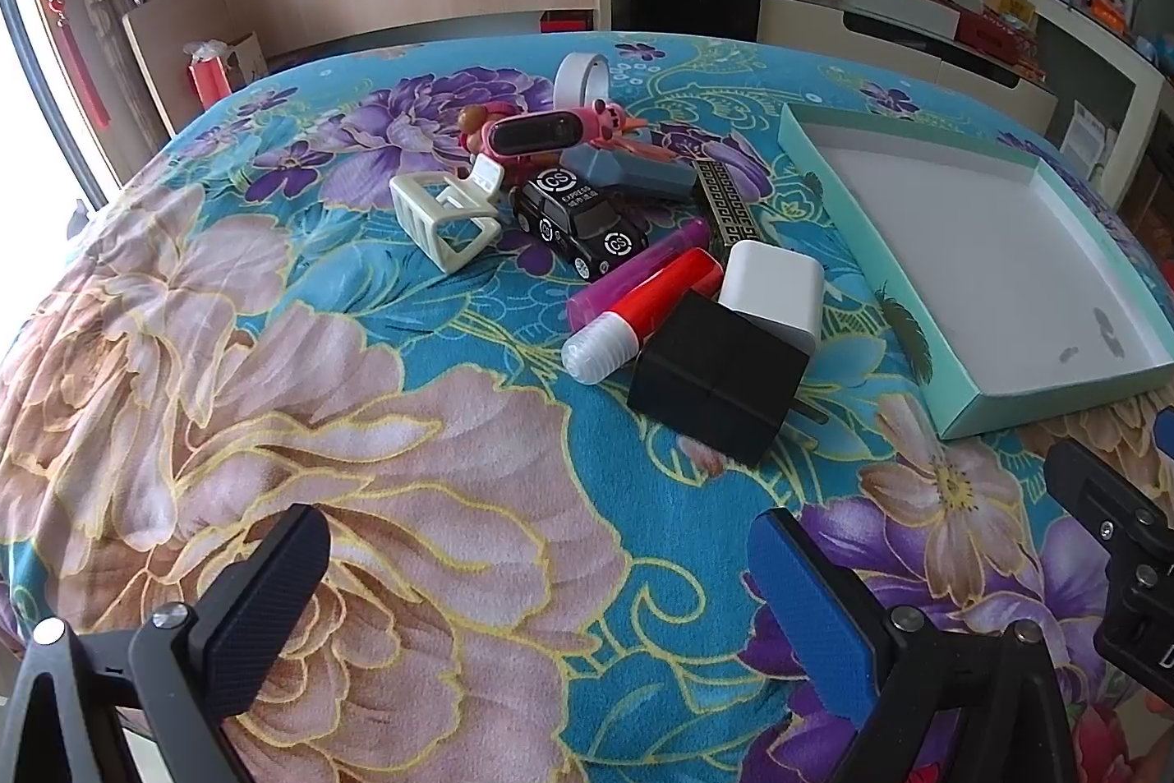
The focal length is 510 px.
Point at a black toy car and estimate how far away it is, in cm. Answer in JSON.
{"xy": [580, 221], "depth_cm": 21.0}
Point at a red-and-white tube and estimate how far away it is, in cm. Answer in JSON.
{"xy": [636, 315], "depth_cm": 17.8}
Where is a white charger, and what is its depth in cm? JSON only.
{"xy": [773, 290], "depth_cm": 17.4}
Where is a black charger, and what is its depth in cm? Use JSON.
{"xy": [715, 376], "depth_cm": 15.0}
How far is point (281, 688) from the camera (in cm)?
12.1
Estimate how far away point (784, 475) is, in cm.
15.4
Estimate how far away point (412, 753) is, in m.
0.110
